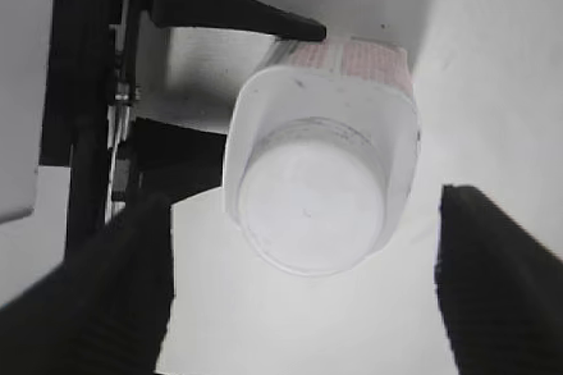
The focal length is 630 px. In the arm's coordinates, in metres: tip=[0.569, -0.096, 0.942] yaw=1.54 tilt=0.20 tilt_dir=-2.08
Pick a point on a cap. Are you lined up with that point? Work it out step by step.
Cap: at (312, 193)
Going straight down, the gripper lands at: (333, 151)
Gap right in the picture ~ -0.005 m
Gap up in the picture ~ -0.010 m
Picture right, in the arm's axes = (cos(yaw), sin(yaw)) = (cos(1.54), sin(1.54)) = (0.031, 1.000)
Picture up, in the arm's axes = (-sin(yaw), cos(yaw)) = (-1.000, 0.031)
Move = gap right * picture right + gap up * picture up = -0.005 * (0.031, 1.000) + (-0.010) * (-1.000, 0.031) = (0.010, -0.005) m
Target = tip + move = (0.569, -0.096) + (0.010, -0.005) = (0.579, -0.101) m
Distance to move = sqrt(0.010**2 + (-0.005)**2) = 0.011 m
Lined up (within 0.02 m)? 0.011 < 0.02, so yes
